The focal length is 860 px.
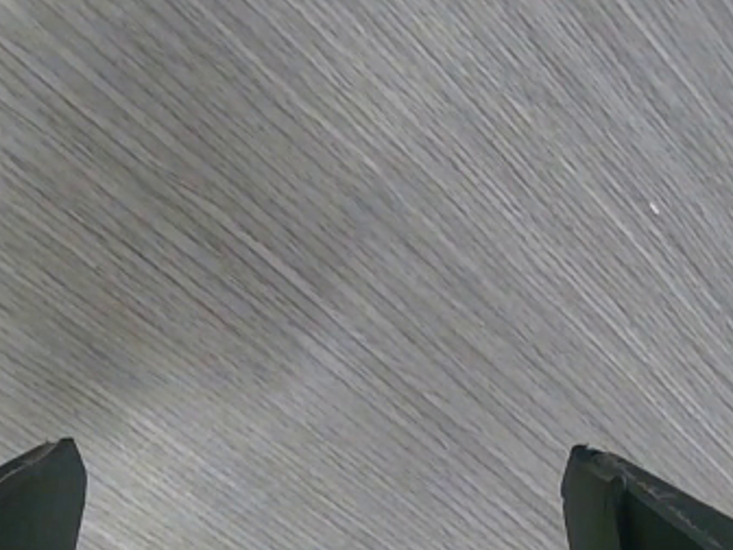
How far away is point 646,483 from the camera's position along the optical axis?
125mm

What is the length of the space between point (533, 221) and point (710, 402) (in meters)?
0.092

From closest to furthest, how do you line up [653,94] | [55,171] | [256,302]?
[55,171]
[256,302]
[653,94]

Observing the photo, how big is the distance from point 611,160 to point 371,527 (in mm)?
128

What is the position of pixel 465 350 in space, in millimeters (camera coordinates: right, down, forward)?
(28, 22, 246)

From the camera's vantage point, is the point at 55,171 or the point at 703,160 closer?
the point at 55,171

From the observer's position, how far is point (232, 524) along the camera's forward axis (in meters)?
0.227

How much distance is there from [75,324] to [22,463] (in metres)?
0.084

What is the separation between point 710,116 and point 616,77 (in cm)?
3.6

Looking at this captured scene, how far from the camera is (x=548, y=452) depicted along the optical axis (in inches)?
10.24

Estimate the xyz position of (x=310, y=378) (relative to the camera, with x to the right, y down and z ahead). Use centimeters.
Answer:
(-1.5, 2.8, 23.1)

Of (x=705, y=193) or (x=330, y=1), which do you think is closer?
(x=330, y=1)

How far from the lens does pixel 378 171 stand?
0.231 metres

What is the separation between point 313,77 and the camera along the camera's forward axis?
222 millimetres

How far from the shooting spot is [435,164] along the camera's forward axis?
0.237 meters

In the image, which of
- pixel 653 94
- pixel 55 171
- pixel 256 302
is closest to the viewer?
pixel 55 171

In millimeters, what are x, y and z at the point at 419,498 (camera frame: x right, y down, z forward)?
(16, 66, 246)

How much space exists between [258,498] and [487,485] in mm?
71

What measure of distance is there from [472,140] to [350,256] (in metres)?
0.047

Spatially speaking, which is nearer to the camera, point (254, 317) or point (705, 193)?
point (254, 317)

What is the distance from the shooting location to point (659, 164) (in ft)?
0.859

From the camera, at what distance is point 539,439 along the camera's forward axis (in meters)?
0.259

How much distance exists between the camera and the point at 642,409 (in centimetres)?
27.1
